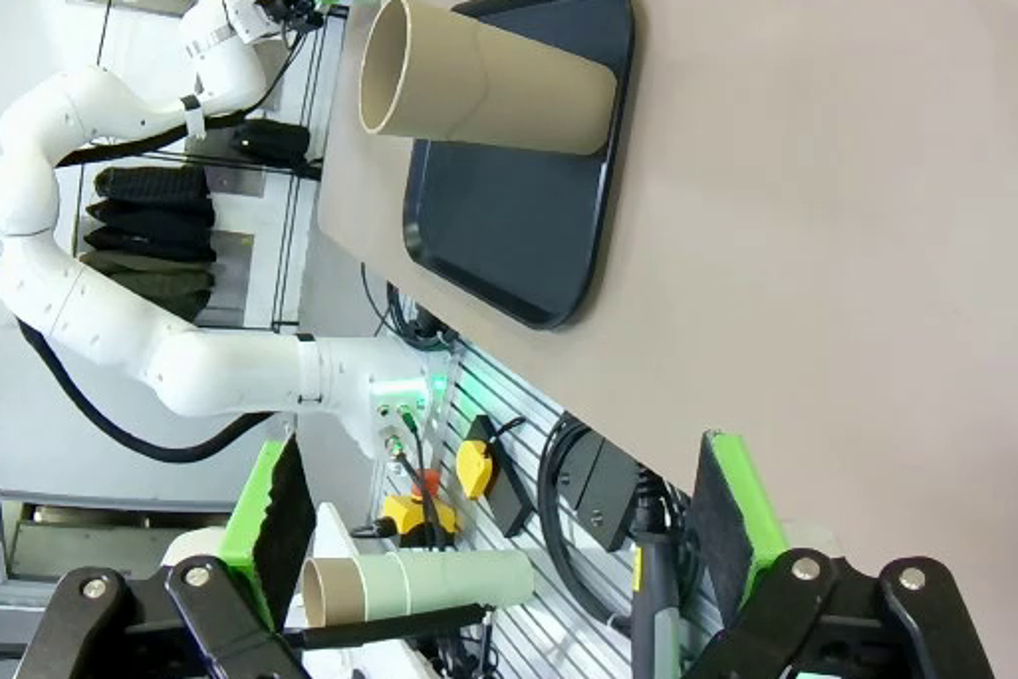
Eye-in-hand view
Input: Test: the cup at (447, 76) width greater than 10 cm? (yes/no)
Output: no
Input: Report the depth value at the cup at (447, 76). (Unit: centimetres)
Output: I'd say 40.2 cm.
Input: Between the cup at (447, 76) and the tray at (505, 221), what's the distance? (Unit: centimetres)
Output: About 21.2 cm apart.
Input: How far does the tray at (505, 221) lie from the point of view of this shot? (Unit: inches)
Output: 23.5 in or so.
